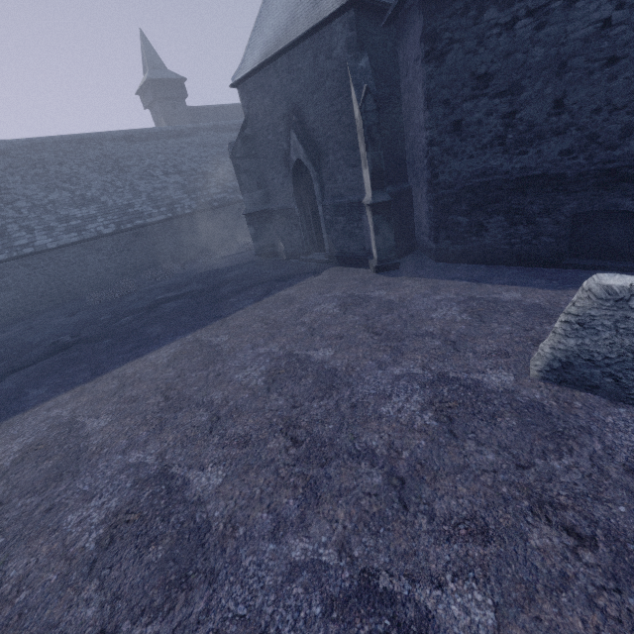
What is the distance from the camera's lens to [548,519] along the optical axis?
318cm

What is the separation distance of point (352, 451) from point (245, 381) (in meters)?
2.96

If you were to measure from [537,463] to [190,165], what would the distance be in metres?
26.2

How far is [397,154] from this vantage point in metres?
11.4

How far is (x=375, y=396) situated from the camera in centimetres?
534

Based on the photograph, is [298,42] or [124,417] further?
[298,42]

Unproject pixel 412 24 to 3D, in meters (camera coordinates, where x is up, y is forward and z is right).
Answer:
(8.20, 8.88, 2.68)

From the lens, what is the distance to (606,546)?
2.89 metres

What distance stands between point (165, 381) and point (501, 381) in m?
6.77

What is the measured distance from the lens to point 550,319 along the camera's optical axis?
634cm

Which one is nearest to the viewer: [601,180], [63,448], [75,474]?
[75,474]

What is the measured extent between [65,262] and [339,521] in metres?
20.2

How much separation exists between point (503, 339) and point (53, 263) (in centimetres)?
2095

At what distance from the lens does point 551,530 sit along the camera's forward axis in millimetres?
3088

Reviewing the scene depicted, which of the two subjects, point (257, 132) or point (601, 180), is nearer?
point (601, 180)

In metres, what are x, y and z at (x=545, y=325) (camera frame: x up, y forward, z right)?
(-0.16, 6.19, 4.46)

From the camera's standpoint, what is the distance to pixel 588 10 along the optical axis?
20.1 feet

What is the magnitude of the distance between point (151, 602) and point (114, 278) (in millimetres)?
19434

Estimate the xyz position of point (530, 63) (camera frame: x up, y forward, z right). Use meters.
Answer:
(5.63, 7.05, 4.75)

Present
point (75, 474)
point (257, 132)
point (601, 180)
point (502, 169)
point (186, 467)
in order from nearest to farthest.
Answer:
point (186, 467), point (75, 474), point (601, 180), point (502, 169), point (257, 132)

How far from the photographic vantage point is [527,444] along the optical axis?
3971 mm

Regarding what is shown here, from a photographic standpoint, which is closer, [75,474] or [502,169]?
[75,474]

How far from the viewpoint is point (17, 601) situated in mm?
3514
